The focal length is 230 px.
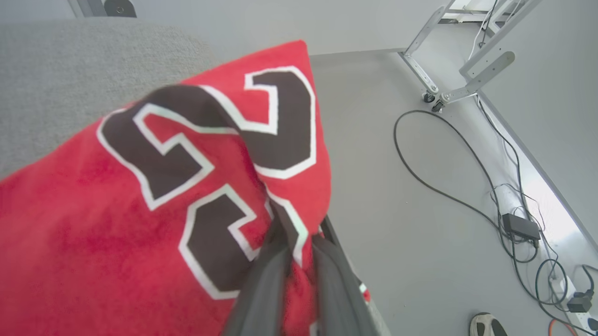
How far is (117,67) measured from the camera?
176mm

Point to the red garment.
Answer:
(70,242)

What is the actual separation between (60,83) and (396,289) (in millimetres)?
547

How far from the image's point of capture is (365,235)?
0.49 meters

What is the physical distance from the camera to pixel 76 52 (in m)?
0.17

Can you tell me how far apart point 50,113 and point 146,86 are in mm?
62

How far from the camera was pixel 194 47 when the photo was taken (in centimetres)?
23.2

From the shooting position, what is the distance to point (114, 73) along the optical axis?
0.563 feet

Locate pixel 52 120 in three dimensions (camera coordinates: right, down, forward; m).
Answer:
(-0.151, -0.039, 0.135)

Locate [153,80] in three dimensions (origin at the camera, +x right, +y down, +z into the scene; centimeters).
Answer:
(-11.6, -8.4, 18.1)

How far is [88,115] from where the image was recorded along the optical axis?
0.14 m

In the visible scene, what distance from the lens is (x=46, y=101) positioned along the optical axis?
5.51 inches

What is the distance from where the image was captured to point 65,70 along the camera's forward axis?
0.16 m
